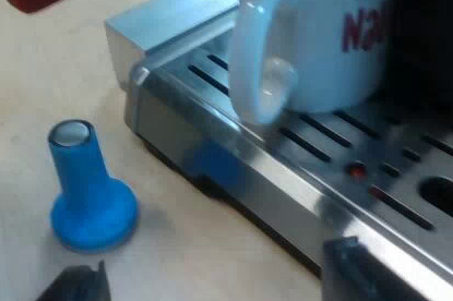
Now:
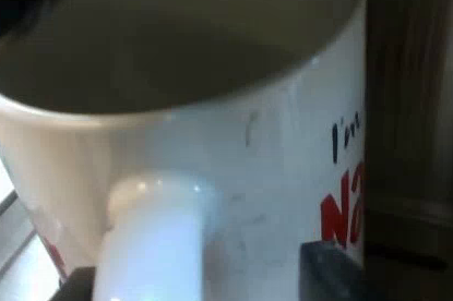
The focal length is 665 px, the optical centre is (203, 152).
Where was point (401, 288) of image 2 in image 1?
[403, 94]
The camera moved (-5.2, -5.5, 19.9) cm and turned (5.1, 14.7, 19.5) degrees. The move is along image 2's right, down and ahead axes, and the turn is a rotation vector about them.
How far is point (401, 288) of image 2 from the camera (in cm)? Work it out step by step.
Match in image 1: (403, 94)
Lens distortion: small
Corrected for the turn = (403, 94) rotated by (-5.1, -14.7, -19.5) degrees = (210, 121)
Shift in x = 210 - 401 = -191 px
Pixels from centre = 210 - 203 = 7 px
Depth = (focal length × move right - pixels from centre × move ahead) / shift = (665 × (-5.2) - 7 × 19.9) / (-191) = (-3458 - 139.3) / (-191) = -3597.3 / (-191) = 18.8 cm
